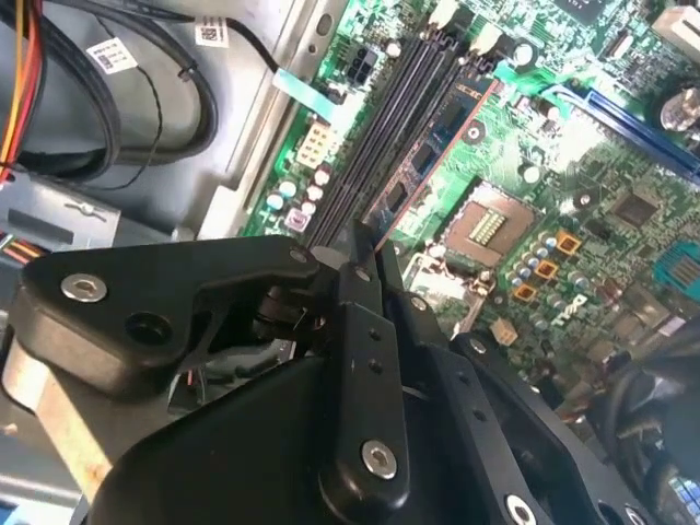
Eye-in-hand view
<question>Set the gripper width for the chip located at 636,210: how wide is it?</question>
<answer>I'd say 15 mm.</answer>
